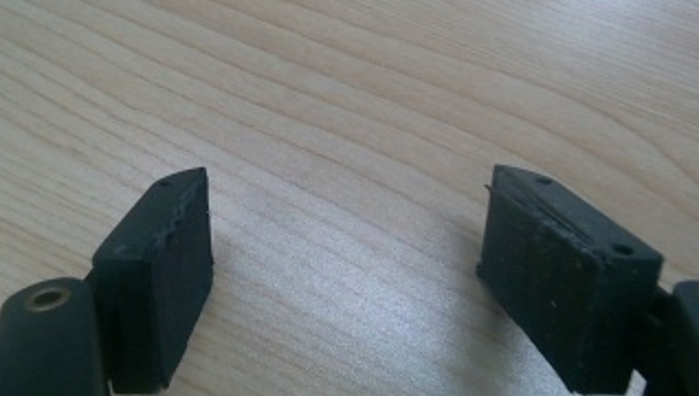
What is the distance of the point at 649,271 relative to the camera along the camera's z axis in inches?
2.67

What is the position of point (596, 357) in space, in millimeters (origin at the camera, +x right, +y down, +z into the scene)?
(35, 22, 72)

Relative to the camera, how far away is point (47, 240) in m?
0.11

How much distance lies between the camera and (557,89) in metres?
0.14

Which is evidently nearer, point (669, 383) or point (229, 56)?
point (669, 383)

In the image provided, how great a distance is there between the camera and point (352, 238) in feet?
0.37

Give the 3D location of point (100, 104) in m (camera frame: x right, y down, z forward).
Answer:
(-0.069, -0.026, 0.125)

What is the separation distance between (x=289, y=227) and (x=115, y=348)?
0.175 feet

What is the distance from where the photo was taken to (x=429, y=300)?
107 mm

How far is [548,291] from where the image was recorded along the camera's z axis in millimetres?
77

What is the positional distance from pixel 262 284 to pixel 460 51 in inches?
3.45

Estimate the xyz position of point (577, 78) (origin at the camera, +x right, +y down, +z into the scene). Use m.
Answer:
(0.064, -0.034, 0.139)

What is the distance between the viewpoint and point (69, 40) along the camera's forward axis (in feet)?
0.44

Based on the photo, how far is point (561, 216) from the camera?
77mm

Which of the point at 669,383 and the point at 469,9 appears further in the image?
the point at 469,9

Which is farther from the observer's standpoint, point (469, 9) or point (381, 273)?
point (469, 9)

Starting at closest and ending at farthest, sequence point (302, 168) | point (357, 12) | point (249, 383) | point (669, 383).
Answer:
point (669, 383), point (249, 383), point (302, 168), point (357, 12)

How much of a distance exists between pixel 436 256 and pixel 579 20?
0.301 feet

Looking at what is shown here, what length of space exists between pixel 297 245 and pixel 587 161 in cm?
7.6

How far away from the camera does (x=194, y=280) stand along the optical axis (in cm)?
7.9

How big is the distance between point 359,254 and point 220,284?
0.03 meters

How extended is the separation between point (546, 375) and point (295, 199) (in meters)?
0.07

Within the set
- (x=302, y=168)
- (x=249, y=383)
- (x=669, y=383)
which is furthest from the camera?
(x=302, y=168)
